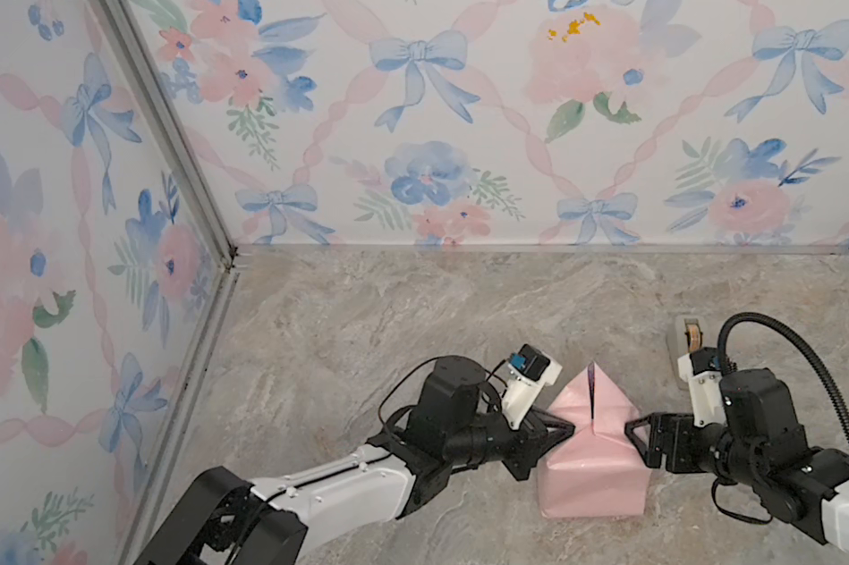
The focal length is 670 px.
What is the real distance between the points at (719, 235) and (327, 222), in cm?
74.4
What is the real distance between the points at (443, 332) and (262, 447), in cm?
33.6
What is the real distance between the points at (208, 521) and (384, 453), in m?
0.202
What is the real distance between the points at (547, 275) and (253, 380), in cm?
53.1
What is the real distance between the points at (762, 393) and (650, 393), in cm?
40.2
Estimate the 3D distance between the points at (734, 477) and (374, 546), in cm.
47.1
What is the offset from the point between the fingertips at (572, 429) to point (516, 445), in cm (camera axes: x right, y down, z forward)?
-7.2, 0.6, -7.5
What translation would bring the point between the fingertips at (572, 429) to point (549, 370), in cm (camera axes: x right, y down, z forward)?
-3.3, -8.1, -7.6
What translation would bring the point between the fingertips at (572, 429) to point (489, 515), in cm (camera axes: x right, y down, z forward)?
-10.7, 13.0, 7.2
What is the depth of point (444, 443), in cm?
70.1
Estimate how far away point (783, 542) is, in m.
0.901
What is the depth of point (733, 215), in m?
1.237
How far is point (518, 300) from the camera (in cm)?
117.3
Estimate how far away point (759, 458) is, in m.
0.667
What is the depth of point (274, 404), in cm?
103.1
